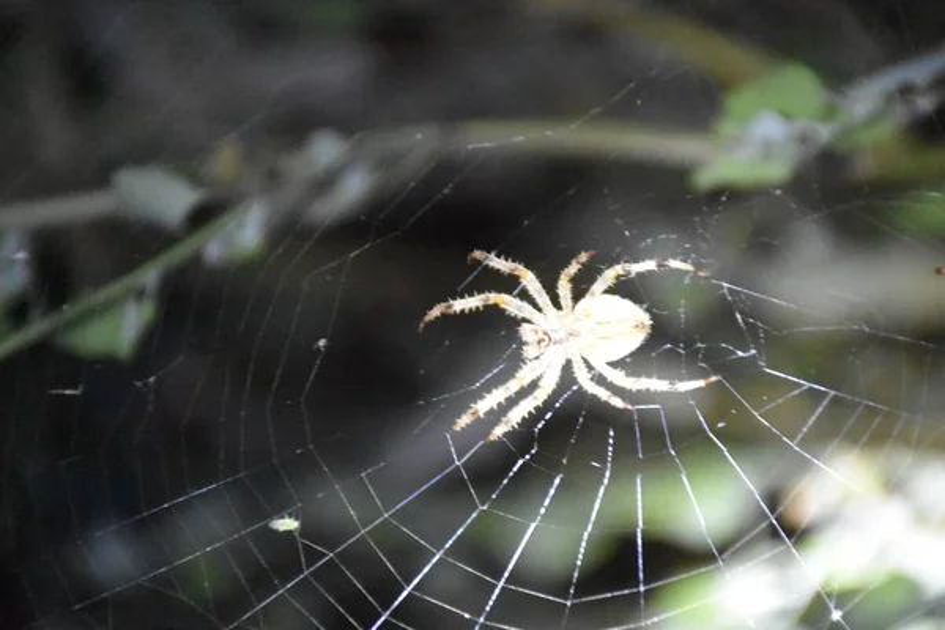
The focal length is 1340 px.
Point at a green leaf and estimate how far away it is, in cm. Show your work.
Position in the image: (775, 98)
Endpoints: (717, 120), (822, 85)
Size in the image = √((822 − 717)² + (120 − 85)²) = 111 px
Real size ≈ 2.0 cm
Distance = focal length × real size ÷ size in the image = 1340 × 2.0 ÷ 111 = 24.1 cm
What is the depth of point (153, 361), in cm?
27.5
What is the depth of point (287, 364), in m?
0.281
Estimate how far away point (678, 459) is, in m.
0.251
